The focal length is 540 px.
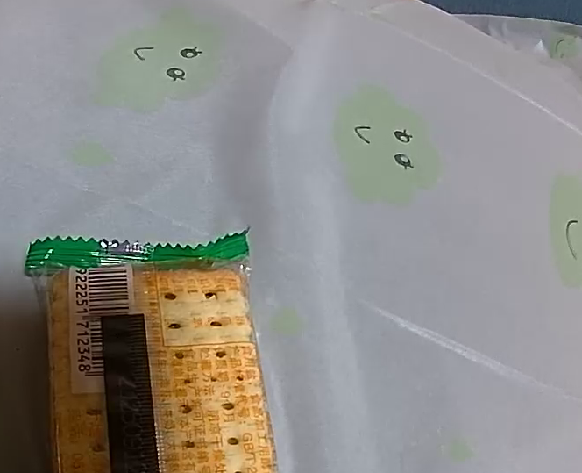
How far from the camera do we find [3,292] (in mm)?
125

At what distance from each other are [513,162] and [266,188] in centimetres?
12.7

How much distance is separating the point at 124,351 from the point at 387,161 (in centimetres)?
13.0

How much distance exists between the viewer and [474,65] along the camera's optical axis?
27.7 cm

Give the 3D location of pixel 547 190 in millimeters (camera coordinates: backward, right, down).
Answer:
(-231, 119, -26)

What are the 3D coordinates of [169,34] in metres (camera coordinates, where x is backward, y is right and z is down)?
(-0.212, -0.046, -0.086)

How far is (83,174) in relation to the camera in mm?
157

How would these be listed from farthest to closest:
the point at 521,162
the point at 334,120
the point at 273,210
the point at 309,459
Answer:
the point at 521,162, the point at 334,120, the point at 273,210, the point at 309,459

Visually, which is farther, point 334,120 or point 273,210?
point 334,120

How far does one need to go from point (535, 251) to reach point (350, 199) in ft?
0.272

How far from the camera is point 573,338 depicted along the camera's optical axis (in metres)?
0.182

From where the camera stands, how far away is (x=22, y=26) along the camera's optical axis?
0.634ft

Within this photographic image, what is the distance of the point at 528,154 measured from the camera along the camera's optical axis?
24.3 centimetres

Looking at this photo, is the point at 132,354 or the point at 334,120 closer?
the point at 132,354

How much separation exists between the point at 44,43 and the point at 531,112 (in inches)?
9.34

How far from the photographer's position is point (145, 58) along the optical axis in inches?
7.81

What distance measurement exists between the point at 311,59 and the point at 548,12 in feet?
2.236

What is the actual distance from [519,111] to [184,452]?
9.66 inches

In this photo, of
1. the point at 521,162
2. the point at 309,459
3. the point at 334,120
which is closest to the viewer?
the point at 309,459

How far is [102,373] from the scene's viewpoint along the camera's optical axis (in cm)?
10.6

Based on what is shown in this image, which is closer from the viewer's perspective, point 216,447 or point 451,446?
point 216,447

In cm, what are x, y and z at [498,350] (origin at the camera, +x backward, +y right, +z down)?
(-16.6, 6.9, 3.4)

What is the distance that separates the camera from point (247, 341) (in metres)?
0.121
